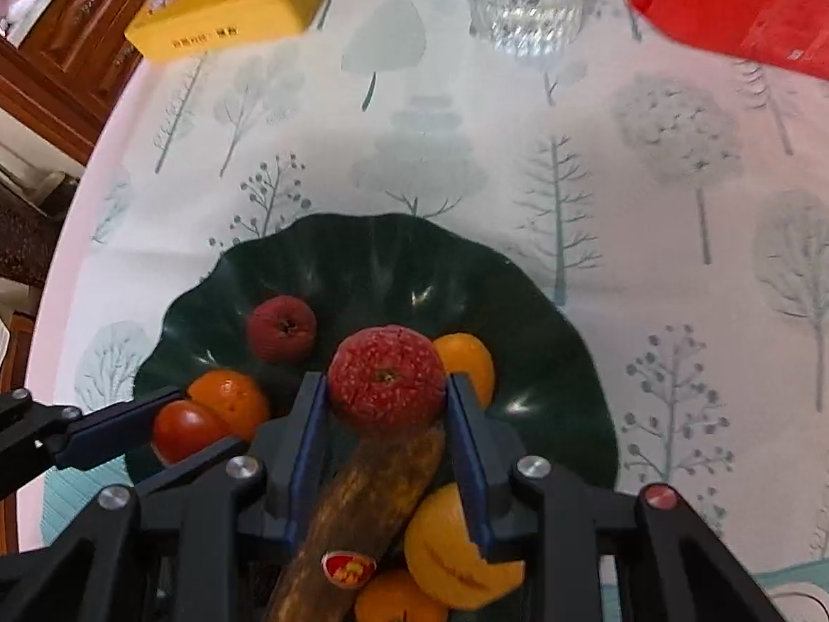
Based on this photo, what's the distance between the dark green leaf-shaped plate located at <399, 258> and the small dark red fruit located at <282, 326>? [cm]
I'd say 6.1cm.

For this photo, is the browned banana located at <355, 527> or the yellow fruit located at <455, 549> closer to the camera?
The yellow fruit is in front.

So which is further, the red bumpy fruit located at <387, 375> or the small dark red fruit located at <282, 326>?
Probably the small dark red fruit.

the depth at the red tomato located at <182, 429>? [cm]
I'd estimate 13.9cm.

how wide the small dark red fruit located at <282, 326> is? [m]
Best guess: 0.033m.

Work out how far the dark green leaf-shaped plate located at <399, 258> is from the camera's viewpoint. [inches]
The dark green leaf-shaped plate located at <399, 258> sits about 7.7in away.

